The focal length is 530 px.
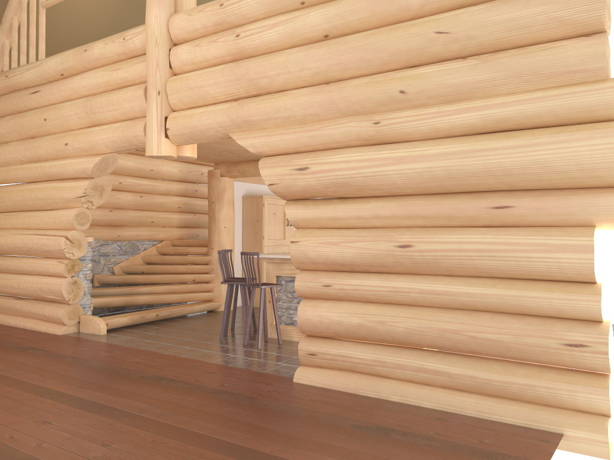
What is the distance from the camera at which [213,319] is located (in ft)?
32.0

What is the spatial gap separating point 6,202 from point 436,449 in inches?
337

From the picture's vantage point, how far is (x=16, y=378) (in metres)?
5.71

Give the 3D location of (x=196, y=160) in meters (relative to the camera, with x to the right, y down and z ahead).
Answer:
(-2.18, -1.38, 10.54)

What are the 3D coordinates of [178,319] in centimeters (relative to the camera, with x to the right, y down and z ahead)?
(-236, 164, 976)

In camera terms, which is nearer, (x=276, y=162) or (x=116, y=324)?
(x=276, y=162)

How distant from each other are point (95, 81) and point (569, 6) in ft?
21.1

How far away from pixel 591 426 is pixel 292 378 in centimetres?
287

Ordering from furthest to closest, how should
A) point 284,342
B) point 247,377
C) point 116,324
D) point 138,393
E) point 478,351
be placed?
1. point 116,324
2. point 284,342
3. point 247,377
4. point 138,393
5. point 478,351

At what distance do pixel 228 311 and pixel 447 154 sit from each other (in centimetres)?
462

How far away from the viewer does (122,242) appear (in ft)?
35.0

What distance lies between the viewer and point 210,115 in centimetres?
649

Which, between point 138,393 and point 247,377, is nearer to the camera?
point 138,393

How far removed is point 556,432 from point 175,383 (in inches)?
142

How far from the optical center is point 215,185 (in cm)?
1096

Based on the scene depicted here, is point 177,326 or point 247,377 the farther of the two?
point 177,326

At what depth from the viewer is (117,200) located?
10.4 m

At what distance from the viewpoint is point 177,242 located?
1157cm

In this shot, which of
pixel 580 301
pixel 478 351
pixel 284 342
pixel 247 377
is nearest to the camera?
pixel 580 301

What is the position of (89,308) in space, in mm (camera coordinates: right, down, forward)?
(-3553, 1289, 8691)

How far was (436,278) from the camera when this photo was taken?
492 cm

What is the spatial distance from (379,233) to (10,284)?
7009 mm

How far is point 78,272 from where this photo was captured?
8.49 m
